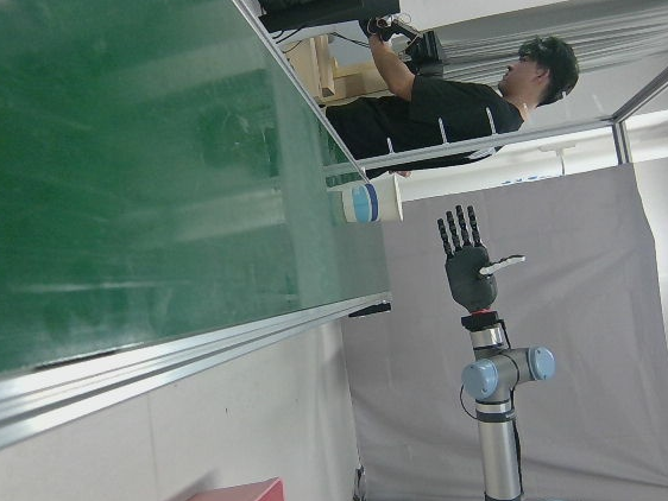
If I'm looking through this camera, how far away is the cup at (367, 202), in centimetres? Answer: 88.4 centimetres.
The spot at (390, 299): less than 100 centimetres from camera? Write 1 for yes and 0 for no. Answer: 0
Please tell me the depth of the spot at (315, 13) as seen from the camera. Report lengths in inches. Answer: 46.0 inches.
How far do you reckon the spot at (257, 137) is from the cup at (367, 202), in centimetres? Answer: 47.1 centimetres.
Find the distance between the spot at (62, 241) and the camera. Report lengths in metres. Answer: 0.182 metres.
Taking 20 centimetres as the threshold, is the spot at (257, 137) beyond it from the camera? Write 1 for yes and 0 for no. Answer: 1
